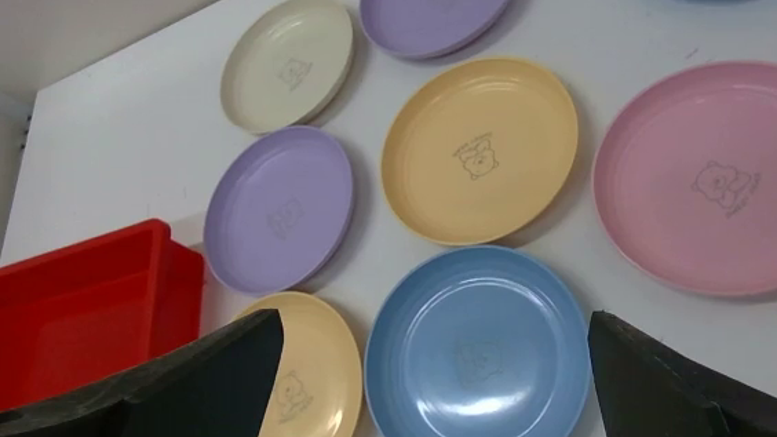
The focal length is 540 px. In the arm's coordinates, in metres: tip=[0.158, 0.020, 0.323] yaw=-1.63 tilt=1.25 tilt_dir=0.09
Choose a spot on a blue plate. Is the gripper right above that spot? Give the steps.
Blue plate: at (478, 363)
Going straight down, the gripper lands at: (607, 406)
Offset right in the picture ~ -0.105 m
Offset up in the picture ~ 0.039 m
Picture right, in the arm's axes = (cos(yaw), sin(yaw)) = (cos(-1.63), sin(-1.63)) = (-0.059, -0.998)
Picture up, in the arm's axes = (-sin(yaw), cos(yaw)) = (0.998, -0.059)
Move = offset right * picture right + offset up * picture up = -0.105 * (-0.059, -0.998) + 0.039 * (0.998, -0.059) = (0.045, 0.102) m
New position = tip + move = (0.158, 0.020) + (0.045, 0.102) = (0.203, 0.122) m
Distance to move = sqrt(0.045**2 + 0.102**2) = 0.111 m
Lined up (within 0.02 m)? 0.111 >= 0.02, so no
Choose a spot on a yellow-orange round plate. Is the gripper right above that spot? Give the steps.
Yellow-orange round plate: at (478, 152)
Going straight down, the gripper lands at: (607, 406)
Offset right in the picture ~ -0.104 m
Offset up in the picture ~ 0.245 m
Picture right, in the arm's axes = (cos(yaw), sin(yaw)) = (cos(-1.63), sin(-1.63)) = (-0.059, -0.998)
Picture up, in the arm's axes = (-sin(yaw), cos(yaw)) = (0.998, -0.059)
Move = offset right * picture right + offset up * picture up = -0.104 * (-0.059, -0.998) + 0.245 * (0.998, -0.059) = (0.251, 0.089) m
New position = tip + move = (0.158, 0.020) + (0.251, 0.089) = (0.409, 0.109) m
Distance to move = sqrt(0.251**2 + 0.089**2) = 0.266 m
Lined up (within 0.02 m)? 0.266 >= 0.02, so no
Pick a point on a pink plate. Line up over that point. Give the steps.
Pink plate: at (736, 173)
Going straight down, the gripper lands at: (607, 406)
Offset right in the picture ~ 0.118 m
Offset up in the picture ~ 0.179 m
Picture right, in the arm's axes = (cos(yaw), sin(yaw)) = (cos(-1.63), sin(-1.63)) = (-0.059, -0.998)
Picture up, in the arm's axes = (-sin(yaw), cos(yaw)) = (0.998, -0.059)
Move = offset right * picture right + offset up * picture up = 0.118 * (-0.059, -0.998) + 0.179 * (0.998, -0.059) = (0.172, -0.128) m
New position = tip + move = (0.158, 0.020) + (0.172, -0.128) = (0.330, -0.108) m
Distance to move = sqrt(0.172**2 + (-0.128)**2) = 0.214 m
Already lined up (within 0.02 m)? 0.214 >= 0.02, so no
